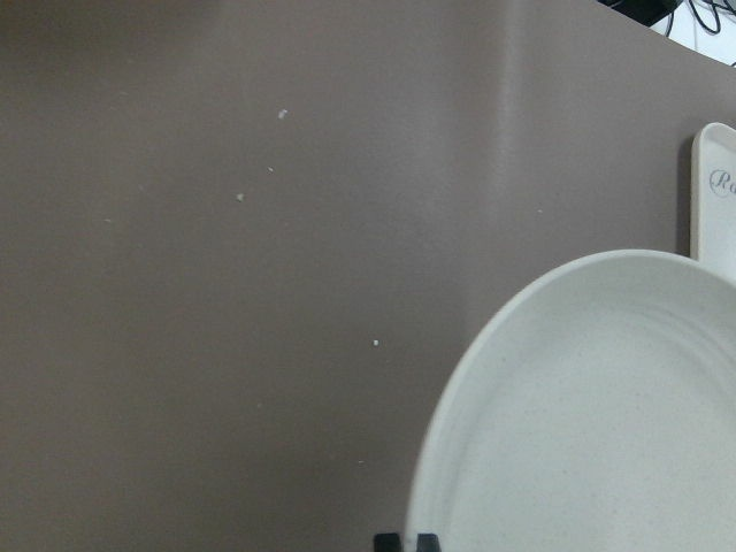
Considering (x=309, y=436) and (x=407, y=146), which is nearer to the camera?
(x=309, y=436)

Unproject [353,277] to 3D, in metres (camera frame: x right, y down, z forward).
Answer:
(-0.009, -0.001, 0.314)

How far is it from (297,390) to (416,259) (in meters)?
0.109

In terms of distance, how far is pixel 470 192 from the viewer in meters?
0.360

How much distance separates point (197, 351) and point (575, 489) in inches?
7.28

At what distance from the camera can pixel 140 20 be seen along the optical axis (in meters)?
0.297

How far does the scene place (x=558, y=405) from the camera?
0.661 feet

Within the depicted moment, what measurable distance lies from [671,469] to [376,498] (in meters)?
0.148

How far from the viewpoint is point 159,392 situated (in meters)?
0.262

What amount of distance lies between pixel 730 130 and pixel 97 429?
1.730ft

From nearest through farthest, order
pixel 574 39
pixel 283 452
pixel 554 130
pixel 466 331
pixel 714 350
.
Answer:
pixel 714 350 < pixel 283 452 < pixel 466 331 < pixel 554 130 < pixel 574 39

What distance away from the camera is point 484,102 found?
0.380 m

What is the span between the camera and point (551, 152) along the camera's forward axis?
39.5 centimetres

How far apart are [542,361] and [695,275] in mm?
69

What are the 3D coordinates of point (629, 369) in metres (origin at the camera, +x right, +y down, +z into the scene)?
(0.103, 0.036, 0.212)

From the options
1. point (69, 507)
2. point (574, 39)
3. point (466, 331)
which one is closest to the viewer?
point (69, 507)

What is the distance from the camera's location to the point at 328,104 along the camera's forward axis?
33.2cm

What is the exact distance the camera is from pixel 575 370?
0.205 metres

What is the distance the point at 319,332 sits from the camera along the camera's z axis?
0.982 ft

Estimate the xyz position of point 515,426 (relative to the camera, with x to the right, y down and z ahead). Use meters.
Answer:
(0.054, 0.054, 0.195)

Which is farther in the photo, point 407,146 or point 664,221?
point 664,221

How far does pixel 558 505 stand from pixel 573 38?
14.77 inches

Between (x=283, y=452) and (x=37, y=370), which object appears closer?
(x=37, y=370)
